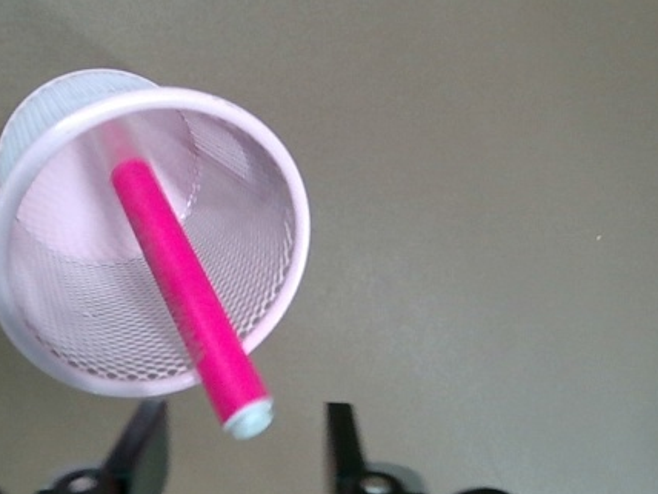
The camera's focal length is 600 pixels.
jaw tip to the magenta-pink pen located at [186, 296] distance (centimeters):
4.3
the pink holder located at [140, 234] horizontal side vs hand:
left
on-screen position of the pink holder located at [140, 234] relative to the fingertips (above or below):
above
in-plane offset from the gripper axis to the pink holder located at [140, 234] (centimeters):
left 3.5 and up 5.3
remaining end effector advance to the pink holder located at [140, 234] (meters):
0.026
